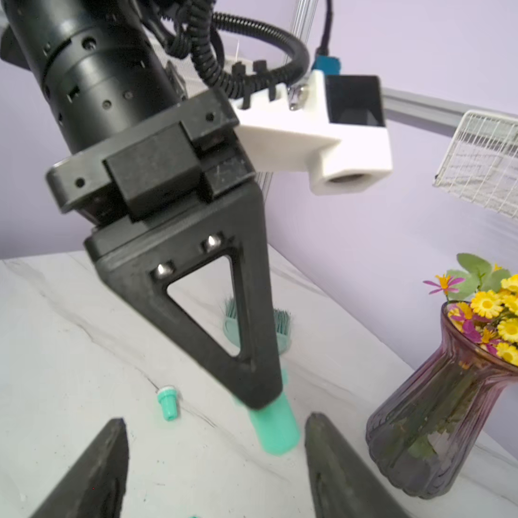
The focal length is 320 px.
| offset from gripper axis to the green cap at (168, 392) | left: 6.4 centimetres, down: 25.4 centimetres |
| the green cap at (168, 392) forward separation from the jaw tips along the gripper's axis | 23.6 centimetres |
